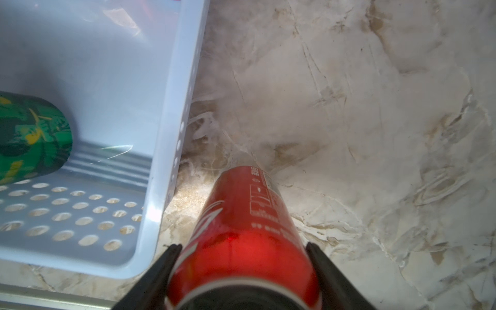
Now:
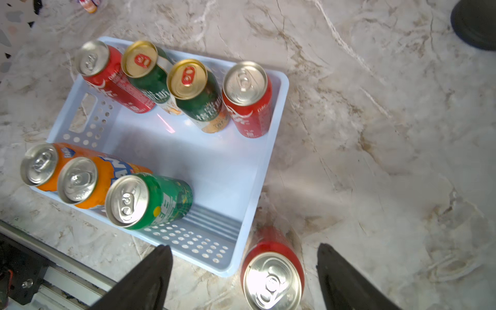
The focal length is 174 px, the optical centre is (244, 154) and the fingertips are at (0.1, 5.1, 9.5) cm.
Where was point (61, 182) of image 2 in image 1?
out of view
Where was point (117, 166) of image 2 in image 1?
out of view
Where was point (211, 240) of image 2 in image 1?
[123, 199]
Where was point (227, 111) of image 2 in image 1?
out of view
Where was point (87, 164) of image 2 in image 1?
out of view
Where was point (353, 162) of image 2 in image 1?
[352, 53]
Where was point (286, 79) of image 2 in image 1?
out of view
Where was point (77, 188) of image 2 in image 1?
out of view
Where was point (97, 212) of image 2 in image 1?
out of view
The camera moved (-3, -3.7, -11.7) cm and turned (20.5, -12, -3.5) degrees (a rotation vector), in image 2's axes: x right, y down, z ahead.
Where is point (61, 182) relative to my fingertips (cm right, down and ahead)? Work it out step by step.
Same point in image 1: out of view, so can't triangulate
Depth: about 21.5 cm
Right of the camera: about -22.7 cm
Down from the camera: about 3.3 cm
Offset = (right, down, depth) - fingertips = (-22.7, 3.3, 21.5) - (0.1, 5.1, 9.5) = (-22.8, -1.8, 12.0) cm
Would the fingertips close on that exact spot? no
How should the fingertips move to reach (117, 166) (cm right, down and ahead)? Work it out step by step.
Same point in image 1: out of view, so can't triangulate
Depth: about 23.9 cm
Right of the camera = (x - centre x) * depth / focal length = (117 - 244) * 23.9 / 174 = -17.4 cm
Down from the camera = (y - centre y) * depth / focal length = (166 - 154) * 23.9 / 174 = 1.6 cm
Offset = (right, down, depth) - fingertips = (-17.4, 1.6, 23.9) - (0.1, 5.1, 9.5) = (-17.5, -3.5, 14.4) cm
Would the fingertips close on that exact spot? no
